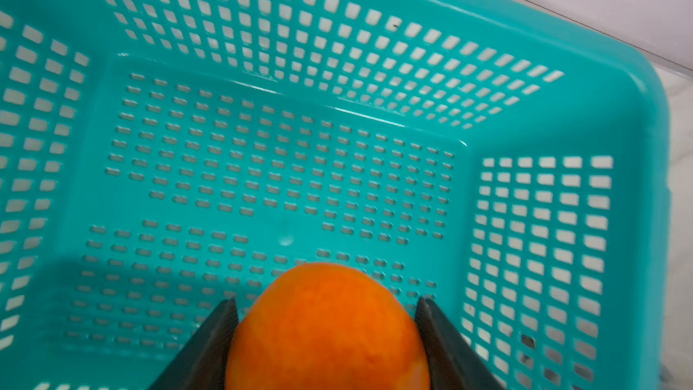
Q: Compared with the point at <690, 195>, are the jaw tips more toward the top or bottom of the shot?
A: bottom
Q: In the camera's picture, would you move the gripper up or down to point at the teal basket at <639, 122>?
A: up
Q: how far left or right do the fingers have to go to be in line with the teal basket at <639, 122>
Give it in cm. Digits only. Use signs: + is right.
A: +16.6
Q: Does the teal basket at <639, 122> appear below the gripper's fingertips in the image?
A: no
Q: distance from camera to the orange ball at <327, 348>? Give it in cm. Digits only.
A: 6.9
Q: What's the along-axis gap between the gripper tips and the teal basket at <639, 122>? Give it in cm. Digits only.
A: 7.5
